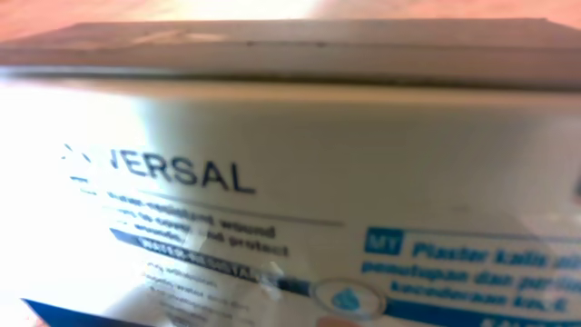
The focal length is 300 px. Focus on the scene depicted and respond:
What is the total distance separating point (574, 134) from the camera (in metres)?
0.026
